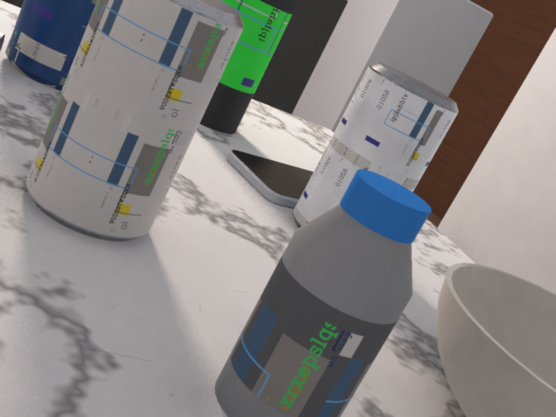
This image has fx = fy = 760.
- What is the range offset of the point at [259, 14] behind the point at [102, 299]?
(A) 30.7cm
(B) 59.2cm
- A
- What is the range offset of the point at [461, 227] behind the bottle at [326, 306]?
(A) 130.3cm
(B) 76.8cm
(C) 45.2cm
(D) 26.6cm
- B
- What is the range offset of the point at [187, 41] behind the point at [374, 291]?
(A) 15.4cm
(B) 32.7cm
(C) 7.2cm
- C
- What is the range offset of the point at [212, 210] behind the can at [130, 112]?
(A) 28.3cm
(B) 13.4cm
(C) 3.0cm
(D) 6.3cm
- B
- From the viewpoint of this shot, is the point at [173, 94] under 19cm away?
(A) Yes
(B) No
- B
